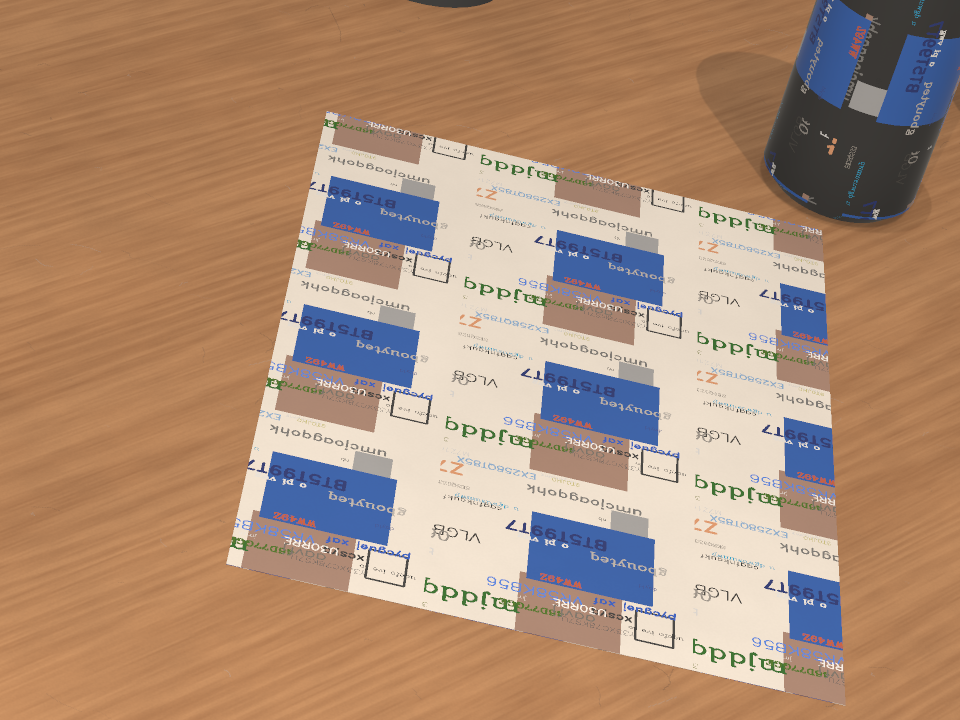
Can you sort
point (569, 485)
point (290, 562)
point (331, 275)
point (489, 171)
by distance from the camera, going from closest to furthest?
1. point (290, 562)
2. point (569, 485)
3. point (331, 275)
4. point (489, 171)

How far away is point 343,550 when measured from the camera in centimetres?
99.1

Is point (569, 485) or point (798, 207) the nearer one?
point (569, 485)

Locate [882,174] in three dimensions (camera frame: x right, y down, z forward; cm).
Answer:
(16.5, -7.6, 122.3)

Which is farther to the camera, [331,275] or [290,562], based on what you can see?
[331,275]

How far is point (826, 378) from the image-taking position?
1143 millimetres

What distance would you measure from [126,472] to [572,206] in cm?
27.4

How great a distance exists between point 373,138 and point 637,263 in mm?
121

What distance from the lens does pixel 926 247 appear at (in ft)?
4.07

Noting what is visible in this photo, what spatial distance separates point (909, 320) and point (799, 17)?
0.24 metres

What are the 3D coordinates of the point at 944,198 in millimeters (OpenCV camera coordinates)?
(199, -69, 1278)

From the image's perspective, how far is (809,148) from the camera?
122.5 centimetres

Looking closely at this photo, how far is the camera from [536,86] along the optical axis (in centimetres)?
127.3

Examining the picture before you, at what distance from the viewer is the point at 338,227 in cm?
114.8

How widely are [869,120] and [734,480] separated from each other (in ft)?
0.67

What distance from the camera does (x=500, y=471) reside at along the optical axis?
1.05 meters

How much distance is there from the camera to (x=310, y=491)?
101.2 centimetres

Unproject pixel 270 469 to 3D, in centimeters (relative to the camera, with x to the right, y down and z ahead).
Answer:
(-7.1, 3.7, 101.7)

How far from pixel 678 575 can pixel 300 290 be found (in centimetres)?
18.8

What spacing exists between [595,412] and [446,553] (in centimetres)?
11.1

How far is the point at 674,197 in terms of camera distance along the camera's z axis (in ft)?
4.02

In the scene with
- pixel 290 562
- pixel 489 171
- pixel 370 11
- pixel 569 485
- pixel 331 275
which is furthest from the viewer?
pixel 370 11
